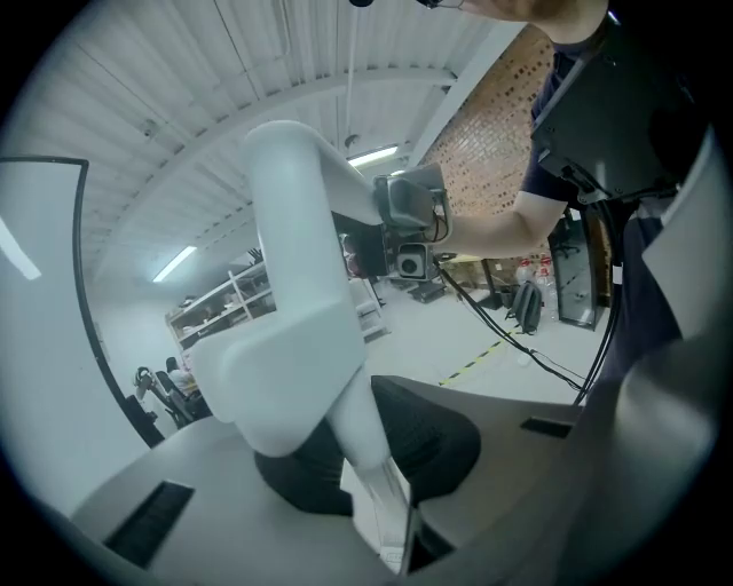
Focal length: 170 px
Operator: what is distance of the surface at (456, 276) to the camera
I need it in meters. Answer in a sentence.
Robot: The surface at (456, 276) has a depth from the camera of 3.02 m.
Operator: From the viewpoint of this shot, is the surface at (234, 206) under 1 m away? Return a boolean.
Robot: False
